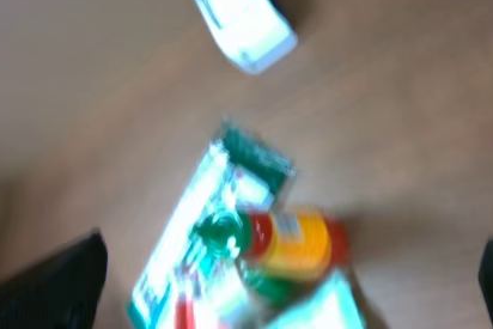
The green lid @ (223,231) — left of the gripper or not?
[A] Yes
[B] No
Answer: A
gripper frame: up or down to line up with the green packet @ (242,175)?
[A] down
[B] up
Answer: A
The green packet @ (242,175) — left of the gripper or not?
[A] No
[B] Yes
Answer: B
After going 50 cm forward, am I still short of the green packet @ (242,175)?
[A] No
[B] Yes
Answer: A
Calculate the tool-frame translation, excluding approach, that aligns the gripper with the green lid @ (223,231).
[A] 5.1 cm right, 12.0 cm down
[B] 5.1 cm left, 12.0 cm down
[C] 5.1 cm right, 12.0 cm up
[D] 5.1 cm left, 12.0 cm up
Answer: B
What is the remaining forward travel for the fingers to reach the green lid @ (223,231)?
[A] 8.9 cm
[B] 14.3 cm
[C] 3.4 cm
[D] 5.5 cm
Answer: B
